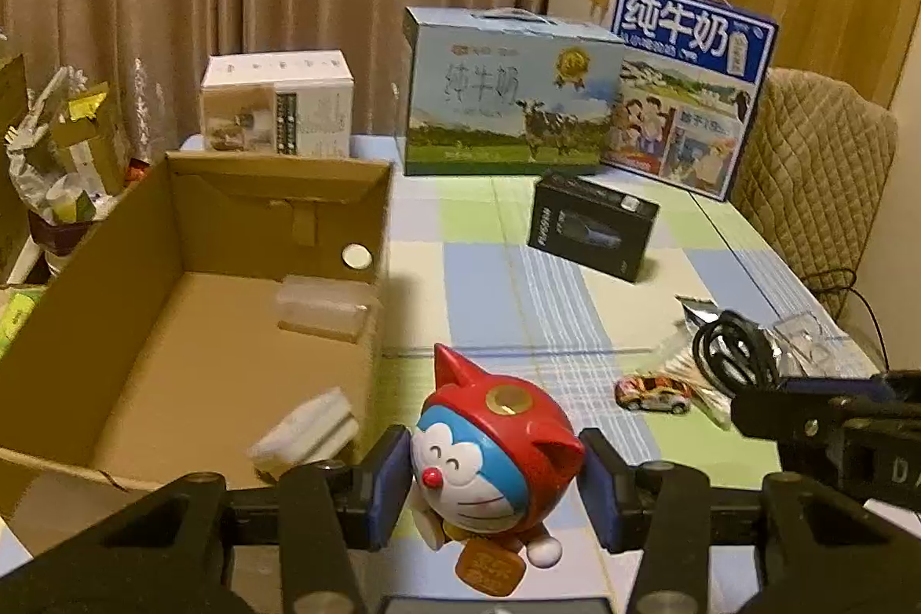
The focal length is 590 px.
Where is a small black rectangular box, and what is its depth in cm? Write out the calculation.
Location: (590, 227)
Opposite edges: (532, 205), (648, 244)
Size in the image = √((648 - 532)² + (244 - 205)²) = 122 px
Physical size ≈ 12.6 cm
Depth = focal length · physical size / size in the image = 590 · 12.6 / 122 = 60.9 cm
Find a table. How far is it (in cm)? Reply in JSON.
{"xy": [511, 278], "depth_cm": 58.3}
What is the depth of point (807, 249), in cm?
100.1
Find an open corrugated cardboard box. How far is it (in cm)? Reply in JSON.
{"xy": [79, 349], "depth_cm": 31.7}
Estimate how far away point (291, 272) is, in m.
0.516
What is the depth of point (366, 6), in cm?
144.3
